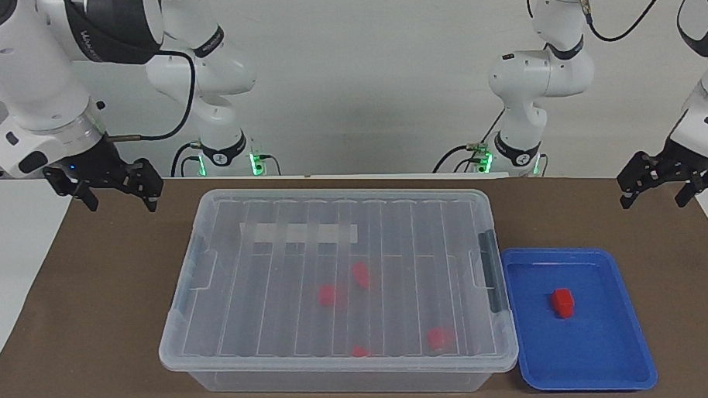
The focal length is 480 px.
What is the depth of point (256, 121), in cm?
183.1
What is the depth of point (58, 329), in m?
0.969
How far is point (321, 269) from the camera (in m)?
0.859
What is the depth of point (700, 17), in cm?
56.5
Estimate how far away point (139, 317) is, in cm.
99.3
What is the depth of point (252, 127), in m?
1.851
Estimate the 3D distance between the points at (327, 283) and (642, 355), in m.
0.641
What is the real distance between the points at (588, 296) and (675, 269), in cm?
24.3
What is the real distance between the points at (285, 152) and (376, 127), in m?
0.391
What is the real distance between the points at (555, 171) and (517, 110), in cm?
101.7
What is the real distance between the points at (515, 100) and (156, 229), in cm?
92.5
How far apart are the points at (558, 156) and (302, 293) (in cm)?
161.5
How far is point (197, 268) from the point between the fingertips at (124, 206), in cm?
16.1
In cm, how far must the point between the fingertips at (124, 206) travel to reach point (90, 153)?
16.4
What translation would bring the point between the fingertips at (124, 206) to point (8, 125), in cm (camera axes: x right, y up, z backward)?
-3.5, 7.0, 19.6
